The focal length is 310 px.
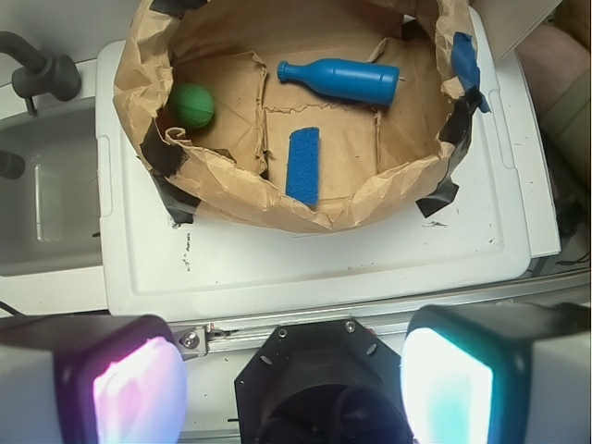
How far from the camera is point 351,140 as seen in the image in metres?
0.289

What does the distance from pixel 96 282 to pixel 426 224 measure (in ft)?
1.115

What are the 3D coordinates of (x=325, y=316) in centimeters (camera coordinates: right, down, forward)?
(4.0, 8.3, 27.9)

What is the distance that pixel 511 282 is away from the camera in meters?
0.277

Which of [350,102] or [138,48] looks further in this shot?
[350,102]

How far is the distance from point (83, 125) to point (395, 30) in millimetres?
361

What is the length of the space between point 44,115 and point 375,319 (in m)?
0.431

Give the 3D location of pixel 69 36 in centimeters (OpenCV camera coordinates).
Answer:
(-22.5, -20.2, 29.7)

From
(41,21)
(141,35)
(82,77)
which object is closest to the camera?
(141,35)

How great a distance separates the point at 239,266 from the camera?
0.287 metres

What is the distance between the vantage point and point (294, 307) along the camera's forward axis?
28.1cm

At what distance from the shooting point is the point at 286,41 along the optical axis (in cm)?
30.0

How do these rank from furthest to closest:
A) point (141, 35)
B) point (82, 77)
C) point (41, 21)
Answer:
point (82, 77) → point (41, 21) → point (141, 35)

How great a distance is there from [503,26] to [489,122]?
0.093m

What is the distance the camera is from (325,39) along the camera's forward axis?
0.982ft

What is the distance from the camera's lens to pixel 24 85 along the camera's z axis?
306 mm

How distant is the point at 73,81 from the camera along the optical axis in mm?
316

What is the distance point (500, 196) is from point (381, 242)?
0.413 feet

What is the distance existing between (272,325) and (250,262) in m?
0.062

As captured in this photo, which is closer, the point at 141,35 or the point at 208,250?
the point at 141,35

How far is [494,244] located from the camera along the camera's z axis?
0.911 feet

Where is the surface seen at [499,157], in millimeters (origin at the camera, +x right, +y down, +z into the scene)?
(214, -67, 285)

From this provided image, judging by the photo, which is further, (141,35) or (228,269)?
(228,269)
